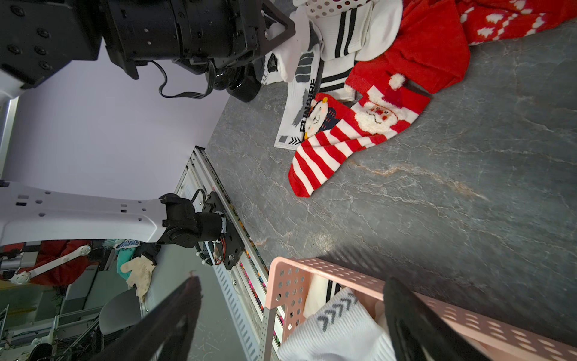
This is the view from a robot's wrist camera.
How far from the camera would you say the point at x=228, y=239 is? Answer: roughly 0.473 meters
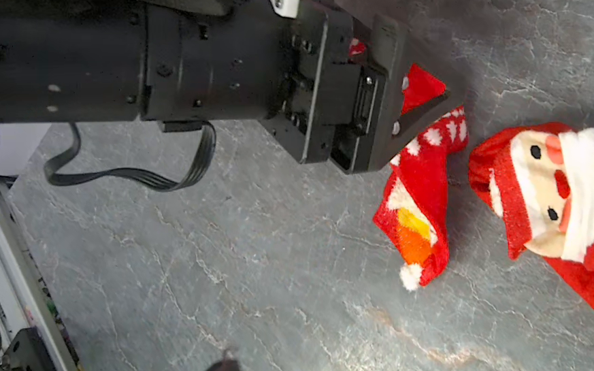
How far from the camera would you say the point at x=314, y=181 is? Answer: roughly 0.381 meters
